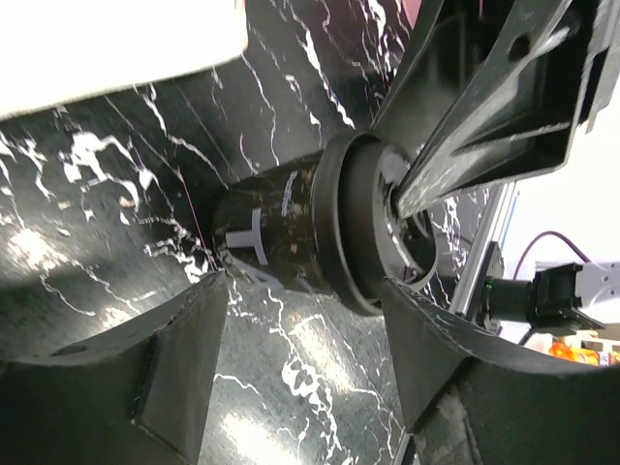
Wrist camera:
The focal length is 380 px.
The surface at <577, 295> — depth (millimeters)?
Approximately 465 millimeters
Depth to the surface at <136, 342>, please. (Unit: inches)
Approximately 3 inches
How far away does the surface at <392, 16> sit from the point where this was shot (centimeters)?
Approximately 40 centimeters
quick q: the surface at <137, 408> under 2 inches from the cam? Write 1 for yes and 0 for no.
0
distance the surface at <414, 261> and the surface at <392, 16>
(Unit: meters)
Approximately 0.33 meters
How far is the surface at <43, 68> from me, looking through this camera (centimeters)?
Approximately 14 centimeters
